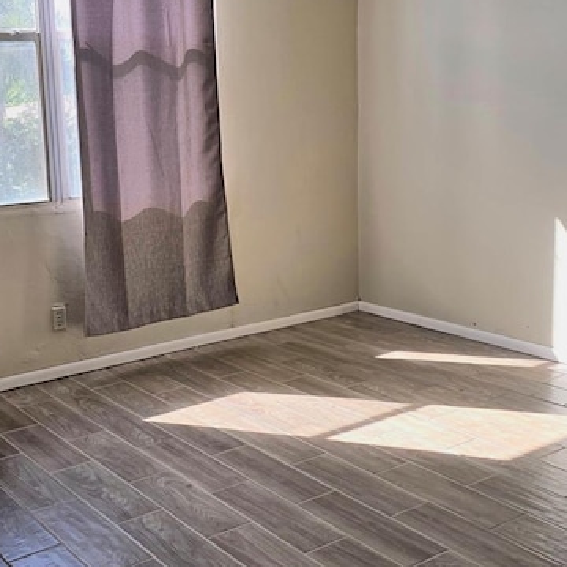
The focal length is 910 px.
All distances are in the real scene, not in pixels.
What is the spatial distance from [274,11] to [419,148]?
1063mm

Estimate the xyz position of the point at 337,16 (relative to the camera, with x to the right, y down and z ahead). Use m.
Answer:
(0.30, -1.49, 5.07)

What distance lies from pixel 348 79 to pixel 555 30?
1.32 metres

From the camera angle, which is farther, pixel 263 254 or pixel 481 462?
pixel 263 254

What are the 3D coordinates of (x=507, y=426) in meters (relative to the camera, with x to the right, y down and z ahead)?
(0.87, 0.55, 3.63)

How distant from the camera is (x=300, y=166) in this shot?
16.6 ft

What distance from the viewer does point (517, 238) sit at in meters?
4.51

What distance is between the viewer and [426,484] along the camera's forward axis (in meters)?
3.13

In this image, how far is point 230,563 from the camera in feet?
8.65

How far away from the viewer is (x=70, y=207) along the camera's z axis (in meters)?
4.22

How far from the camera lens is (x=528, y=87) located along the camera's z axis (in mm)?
4346

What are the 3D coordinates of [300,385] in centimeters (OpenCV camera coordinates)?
(7, 46, 419)

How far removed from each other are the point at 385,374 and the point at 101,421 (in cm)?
135

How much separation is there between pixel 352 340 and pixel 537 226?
1118 mm

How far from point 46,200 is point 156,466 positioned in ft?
4.91

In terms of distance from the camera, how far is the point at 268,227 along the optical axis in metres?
4.99

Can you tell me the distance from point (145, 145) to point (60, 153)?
404 mm

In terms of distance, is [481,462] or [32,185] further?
[32,185]

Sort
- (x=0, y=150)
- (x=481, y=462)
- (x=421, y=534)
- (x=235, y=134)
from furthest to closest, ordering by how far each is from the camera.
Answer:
(x=235, y=134)
(x=0, y=150)
(x=481, y=462)
(x=421, y=534)

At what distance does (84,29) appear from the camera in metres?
4.02

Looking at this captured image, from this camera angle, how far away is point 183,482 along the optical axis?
3.17 m

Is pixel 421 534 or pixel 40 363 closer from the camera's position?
pixel 421 534

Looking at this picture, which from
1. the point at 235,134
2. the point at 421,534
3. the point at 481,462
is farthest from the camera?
the point at 235,134
